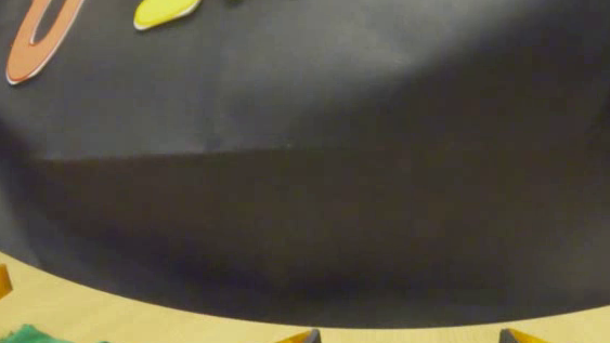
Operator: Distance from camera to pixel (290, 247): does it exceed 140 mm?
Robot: yes
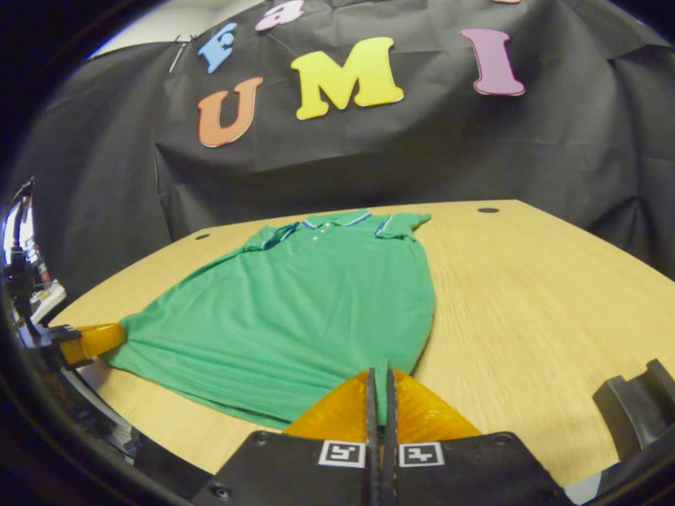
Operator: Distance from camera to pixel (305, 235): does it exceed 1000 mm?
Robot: no
